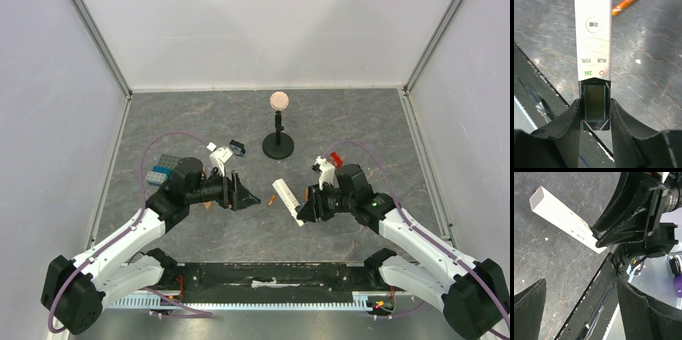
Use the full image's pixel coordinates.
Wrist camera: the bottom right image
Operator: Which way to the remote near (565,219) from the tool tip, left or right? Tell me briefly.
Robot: Left.
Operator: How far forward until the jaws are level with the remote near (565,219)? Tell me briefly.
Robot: 10.4 centimeters in the pointing direction.
